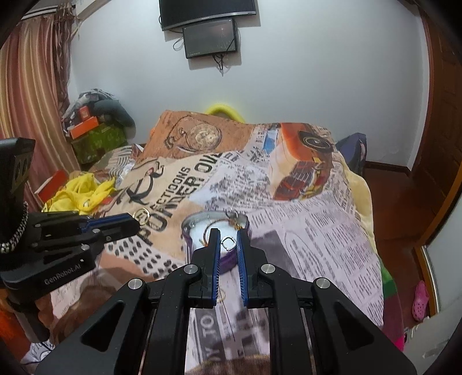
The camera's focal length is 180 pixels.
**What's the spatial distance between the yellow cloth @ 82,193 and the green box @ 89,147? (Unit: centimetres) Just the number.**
104.3

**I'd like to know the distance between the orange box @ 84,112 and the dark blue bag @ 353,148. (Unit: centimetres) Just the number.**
215.2

